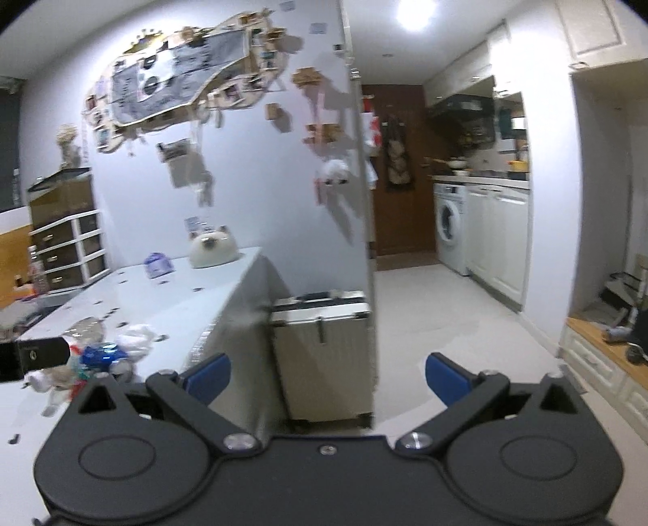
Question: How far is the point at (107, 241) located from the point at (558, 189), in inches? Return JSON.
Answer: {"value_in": 87.2}

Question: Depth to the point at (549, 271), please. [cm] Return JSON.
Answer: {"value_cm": 137.7}

